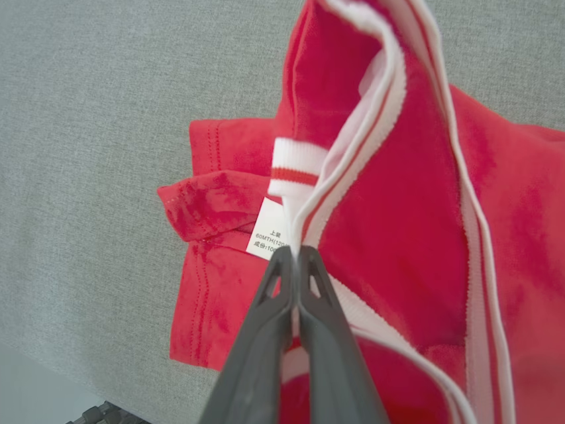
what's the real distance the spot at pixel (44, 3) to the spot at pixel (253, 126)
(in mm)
278 millimetres
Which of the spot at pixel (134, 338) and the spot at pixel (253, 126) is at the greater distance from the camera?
the spot at pixel (134, 338)
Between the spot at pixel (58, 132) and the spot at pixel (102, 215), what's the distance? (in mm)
83 millimetres
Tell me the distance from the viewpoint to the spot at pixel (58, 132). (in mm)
261 millimetres
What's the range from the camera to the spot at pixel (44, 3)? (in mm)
309 millimetres
